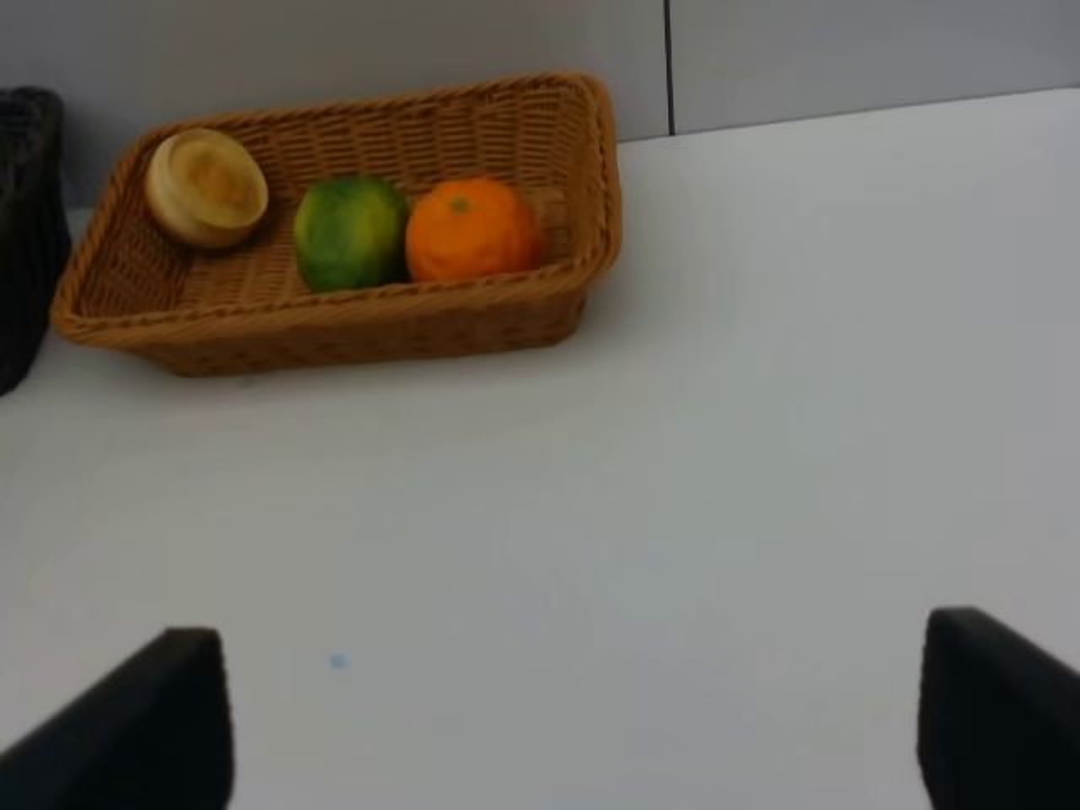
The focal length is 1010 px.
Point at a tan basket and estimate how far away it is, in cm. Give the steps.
Location: (338, 329)
Edge pixels: (70, 261), (620, 202)
Size in pixels = √((620 - 70)² + (261 - 202)²) = 553 px
Actual size ≈ 30.2 cm
Distance = focal length × actual size / size in pixels = 1010 × 30.2 / 553 = 55.2 cm
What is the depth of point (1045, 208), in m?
0.576
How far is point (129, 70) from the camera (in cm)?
64.3
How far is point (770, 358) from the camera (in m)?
0.527
